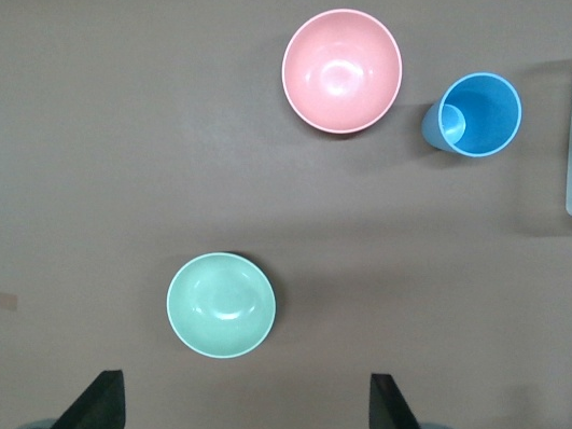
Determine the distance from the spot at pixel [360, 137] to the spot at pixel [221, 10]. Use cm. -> 23.6 centimetres.
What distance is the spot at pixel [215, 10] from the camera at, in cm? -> 52.6 centimetres.
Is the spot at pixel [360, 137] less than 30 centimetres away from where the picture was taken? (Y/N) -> N.
